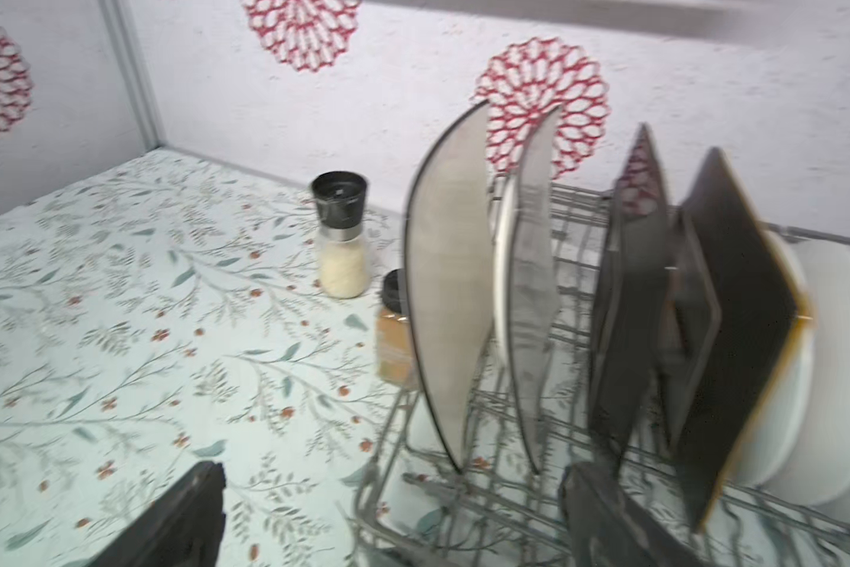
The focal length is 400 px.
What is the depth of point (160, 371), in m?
0.386
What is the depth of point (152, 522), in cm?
7.2
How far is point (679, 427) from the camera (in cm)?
27.5
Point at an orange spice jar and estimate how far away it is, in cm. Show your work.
Position in the image: (395, 347)
Edge pixels: (387, 274), (397, 384)
Size in the image = sqrt((397 - 387)^2 + (384 - 274)^2) = 110 px
Physical size: about 10.3 cm
Depth = focal length * physical size / size in the image = 400 * 10.3 / 110 = 37.5 cm
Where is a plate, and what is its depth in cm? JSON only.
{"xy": [840, 438], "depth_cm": 23.3}
